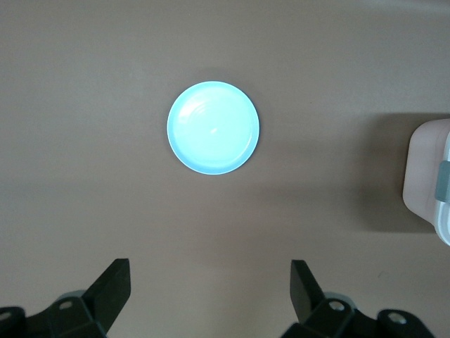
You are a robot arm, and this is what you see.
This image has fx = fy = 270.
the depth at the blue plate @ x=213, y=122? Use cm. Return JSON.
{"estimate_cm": 55.9}
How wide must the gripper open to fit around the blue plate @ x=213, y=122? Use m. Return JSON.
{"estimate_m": 0.185}
